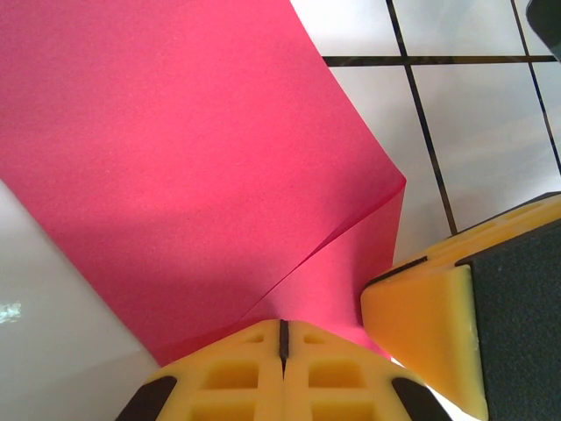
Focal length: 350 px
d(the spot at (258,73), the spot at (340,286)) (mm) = 71
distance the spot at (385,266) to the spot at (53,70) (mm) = 110
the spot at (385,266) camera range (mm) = 118
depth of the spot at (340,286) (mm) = 109
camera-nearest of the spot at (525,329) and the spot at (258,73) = spot at (525,329)
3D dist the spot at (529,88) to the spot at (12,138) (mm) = 227
